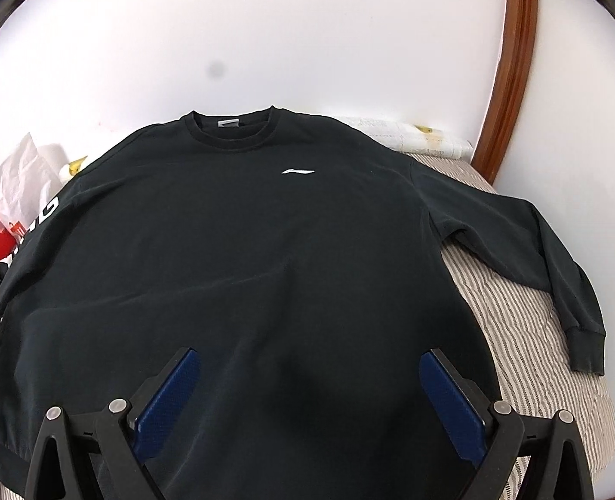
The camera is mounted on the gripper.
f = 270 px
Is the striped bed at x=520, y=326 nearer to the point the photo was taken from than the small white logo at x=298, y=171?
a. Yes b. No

a

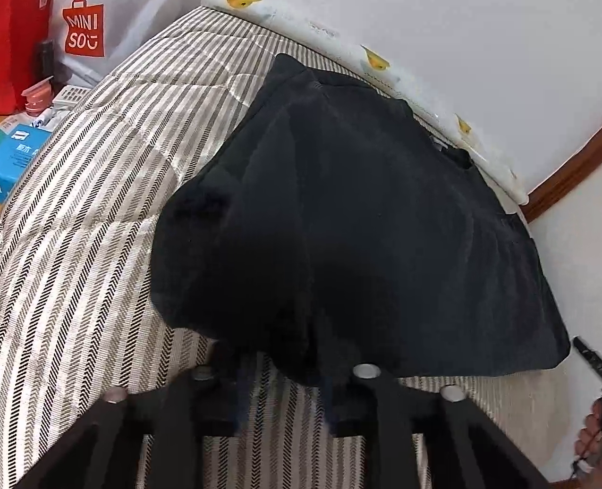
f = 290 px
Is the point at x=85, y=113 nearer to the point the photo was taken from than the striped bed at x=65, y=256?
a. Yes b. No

b

